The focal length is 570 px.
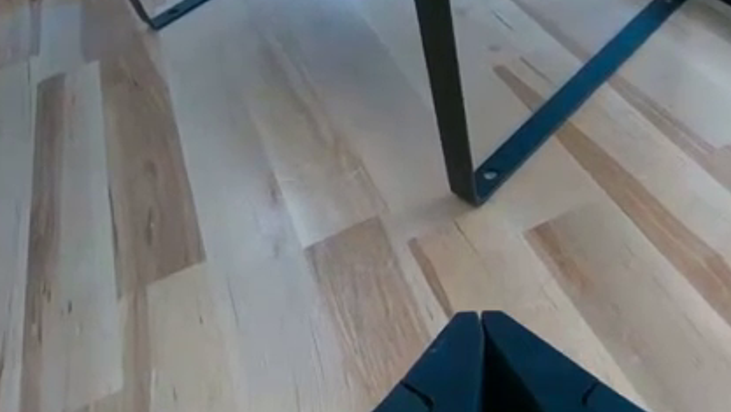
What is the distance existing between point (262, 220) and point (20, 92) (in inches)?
10.03

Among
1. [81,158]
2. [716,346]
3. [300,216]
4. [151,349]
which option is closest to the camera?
[716,346]

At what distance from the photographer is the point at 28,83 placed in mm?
440

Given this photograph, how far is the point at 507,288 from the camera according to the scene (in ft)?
0.75

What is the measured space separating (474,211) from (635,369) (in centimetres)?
9.9

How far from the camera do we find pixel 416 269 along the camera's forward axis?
0.25m

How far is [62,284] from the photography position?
0.29m

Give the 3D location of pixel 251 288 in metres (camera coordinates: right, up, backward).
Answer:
(-0.050, -0.037, -0.263)

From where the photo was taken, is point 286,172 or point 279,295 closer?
point 279,295

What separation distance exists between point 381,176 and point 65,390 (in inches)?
6.60

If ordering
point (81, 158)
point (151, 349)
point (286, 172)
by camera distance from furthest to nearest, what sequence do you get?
point (81, 158) > point (286, 172) > point (151, 349)

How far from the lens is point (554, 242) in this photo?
236 mm

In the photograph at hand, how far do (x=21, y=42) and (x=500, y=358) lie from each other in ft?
1.70

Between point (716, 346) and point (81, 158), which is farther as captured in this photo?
point (81, 158)

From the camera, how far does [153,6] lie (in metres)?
0.48

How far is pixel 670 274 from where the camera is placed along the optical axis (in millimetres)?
213

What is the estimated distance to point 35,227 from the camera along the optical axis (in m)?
0.33

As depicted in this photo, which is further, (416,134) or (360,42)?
(360,42)

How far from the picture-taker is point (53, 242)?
0.32 m

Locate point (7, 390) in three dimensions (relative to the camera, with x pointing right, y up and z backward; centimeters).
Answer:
(-15.3, -8.0, -26.0)

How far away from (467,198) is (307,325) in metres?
0.09

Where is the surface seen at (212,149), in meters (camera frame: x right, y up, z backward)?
(-0.085, 0.031, -0.337)

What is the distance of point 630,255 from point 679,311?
1.20 inches
